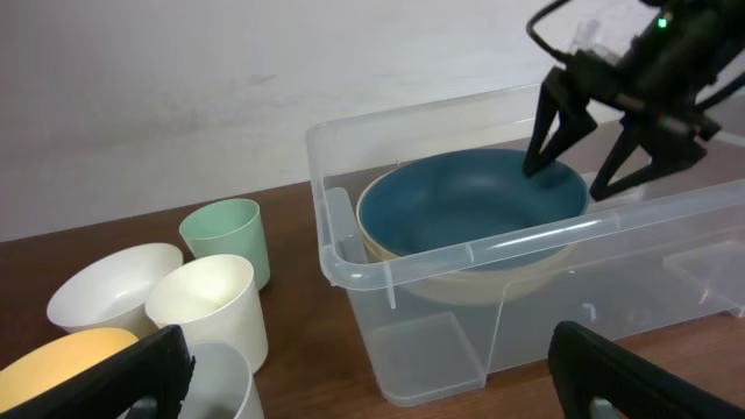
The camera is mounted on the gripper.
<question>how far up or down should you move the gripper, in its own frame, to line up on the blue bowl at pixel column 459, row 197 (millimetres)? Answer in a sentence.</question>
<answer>The TCP, moving up or down in gripper coordinates to center on the blue bowl at pixel column 459, row 197, needs to go 104 mm down.</answer>
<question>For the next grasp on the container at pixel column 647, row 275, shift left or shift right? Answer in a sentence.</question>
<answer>With respect to the fingers, the container at pixel column 647, row 275 is located on the right.</answer>
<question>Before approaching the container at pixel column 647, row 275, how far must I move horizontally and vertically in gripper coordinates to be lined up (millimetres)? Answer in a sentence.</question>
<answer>Aligning the claw with the container at pixel column 647, row 275 in gripper coordinates takes 182 mm to the right and 76 mm down.</answer>
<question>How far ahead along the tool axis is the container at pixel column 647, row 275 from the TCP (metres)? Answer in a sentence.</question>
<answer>For the fingertips to be even with the container at pixel column 647, row 275, the arm must advance 0.134 m.</answer>
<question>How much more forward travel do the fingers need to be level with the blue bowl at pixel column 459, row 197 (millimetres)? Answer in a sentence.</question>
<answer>Ignoring sideways offset, the blue bowl at pixel column 459, row 197 is ahead of the fingertips along the approach axis by 324 mm.</answer>
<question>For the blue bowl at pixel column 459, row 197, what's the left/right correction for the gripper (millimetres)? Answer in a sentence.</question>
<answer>Centering the tool tip on the blue bowl at pixel column 459, row 197 calls for a sideways translation of 97 mm to the right.</answer>
